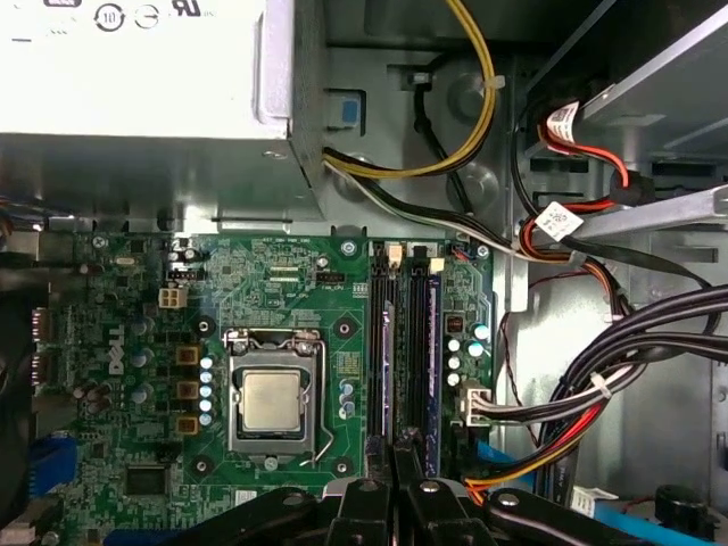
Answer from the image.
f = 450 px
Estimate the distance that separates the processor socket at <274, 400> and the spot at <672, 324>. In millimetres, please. 228 millimetres
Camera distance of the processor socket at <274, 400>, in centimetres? 23.6 centimetres
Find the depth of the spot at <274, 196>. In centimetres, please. 17.6 centimetres
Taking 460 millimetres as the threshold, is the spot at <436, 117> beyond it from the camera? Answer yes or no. no
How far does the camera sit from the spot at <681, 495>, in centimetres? 23.4 centimetres
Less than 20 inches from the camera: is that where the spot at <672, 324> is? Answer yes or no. yes
